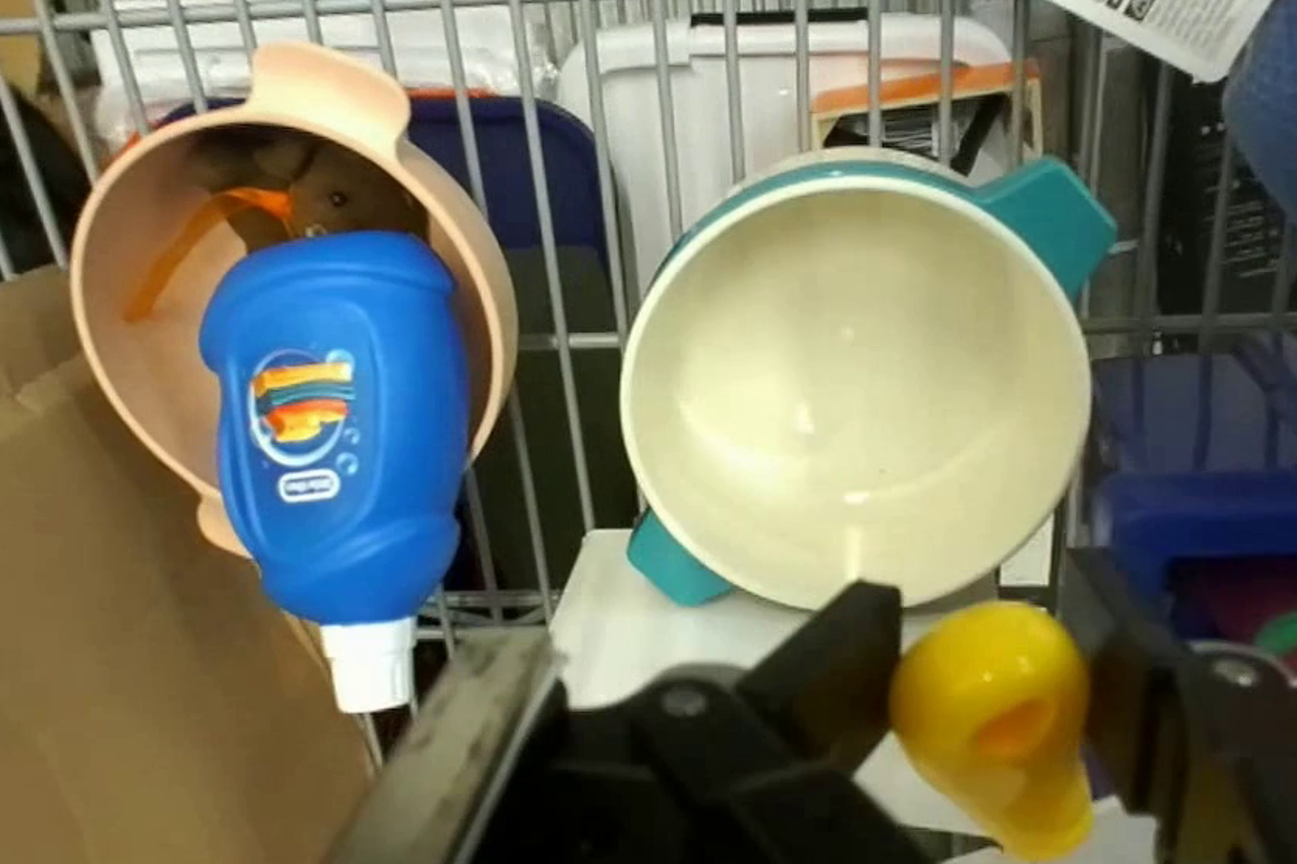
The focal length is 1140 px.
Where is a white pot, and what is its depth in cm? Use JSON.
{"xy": [859, 384], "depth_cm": 33.5}
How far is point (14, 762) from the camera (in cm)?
30.9
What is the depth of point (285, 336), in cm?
29.1
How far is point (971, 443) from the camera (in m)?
0.349
